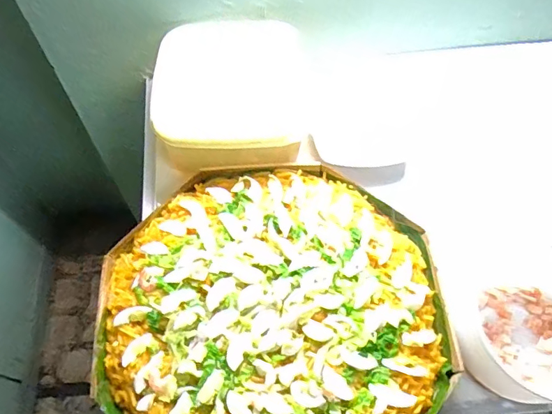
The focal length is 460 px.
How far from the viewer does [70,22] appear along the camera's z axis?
2.156 ft

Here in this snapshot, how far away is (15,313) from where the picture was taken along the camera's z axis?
1.057 meters

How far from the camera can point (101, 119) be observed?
2.602 ft

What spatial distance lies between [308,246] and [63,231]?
98.7cm

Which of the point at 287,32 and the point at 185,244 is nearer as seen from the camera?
the point at 185,244

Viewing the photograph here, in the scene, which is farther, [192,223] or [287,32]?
[287,32]

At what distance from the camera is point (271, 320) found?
1.760 feet

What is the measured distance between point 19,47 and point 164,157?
59.4 cm

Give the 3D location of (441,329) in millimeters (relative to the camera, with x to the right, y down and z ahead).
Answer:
(197, 147, 560)

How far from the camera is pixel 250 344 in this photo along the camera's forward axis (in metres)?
0.521

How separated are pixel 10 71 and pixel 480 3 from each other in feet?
3.103

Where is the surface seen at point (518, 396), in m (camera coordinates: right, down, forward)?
(0.277, 0.217, 0.540)

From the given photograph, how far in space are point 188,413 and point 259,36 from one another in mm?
521

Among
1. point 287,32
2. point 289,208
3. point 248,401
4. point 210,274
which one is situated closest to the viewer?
point 248,401

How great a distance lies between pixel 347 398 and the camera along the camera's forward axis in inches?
19.50

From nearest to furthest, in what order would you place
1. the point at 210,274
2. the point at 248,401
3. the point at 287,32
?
the point at 248,401 → the point at 210,274 → the point at 287,32

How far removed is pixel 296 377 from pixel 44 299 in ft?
3.319

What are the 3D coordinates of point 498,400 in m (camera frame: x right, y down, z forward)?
(0.255, 0.223, 0.542)

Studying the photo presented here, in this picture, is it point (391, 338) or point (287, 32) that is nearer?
point (391, 338)

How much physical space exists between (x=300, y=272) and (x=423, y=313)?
0.510 ft

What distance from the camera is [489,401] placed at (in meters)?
0.544

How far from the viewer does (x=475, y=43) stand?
796 mm
